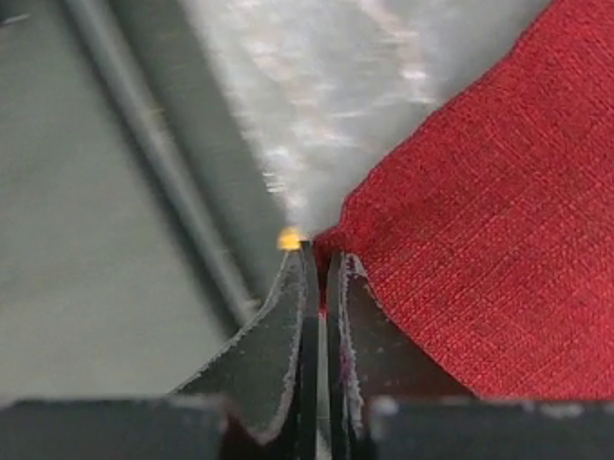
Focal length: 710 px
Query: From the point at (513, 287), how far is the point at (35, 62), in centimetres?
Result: 11.0 centimetres
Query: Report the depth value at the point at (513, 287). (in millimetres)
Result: 151 millimetres
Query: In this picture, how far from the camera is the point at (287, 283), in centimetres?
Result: 12.5 centimetres
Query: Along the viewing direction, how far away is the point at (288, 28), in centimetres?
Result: 13.6 centimetres
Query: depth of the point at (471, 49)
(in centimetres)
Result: 13.5 centimetres
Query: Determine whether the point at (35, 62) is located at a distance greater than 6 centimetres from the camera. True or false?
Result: true
